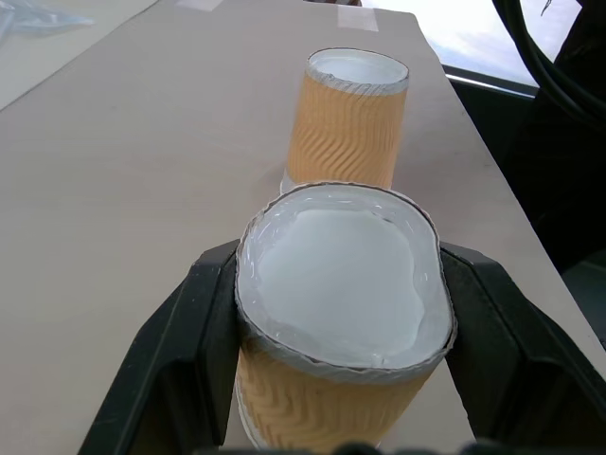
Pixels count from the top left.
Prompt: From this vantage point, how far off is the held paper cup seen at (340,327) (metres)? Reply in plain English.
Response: In camera coordinates, the held paper cup seen at (340,327) has a depth of 0.077 metres.

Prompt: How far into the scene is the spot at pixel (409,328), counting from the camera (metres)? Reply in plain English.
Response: Measured from the camera, the spot at pixel (409,328) is 0.077 metres away.

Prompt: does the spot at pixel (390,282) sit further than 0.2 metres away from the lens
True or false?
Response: false

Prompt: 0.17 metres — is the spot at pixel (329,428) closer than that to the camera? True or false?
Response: true

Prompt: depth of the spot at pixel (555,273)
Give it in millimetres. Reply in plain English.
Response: The depth of the spot at pixel (555,273) is 207 millimetres.

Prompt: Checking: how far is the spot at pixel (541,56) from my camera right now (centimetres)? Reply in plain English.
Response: In this image, the depth of the spot at pixel (541,56) is roughly 16.6 centimetres.

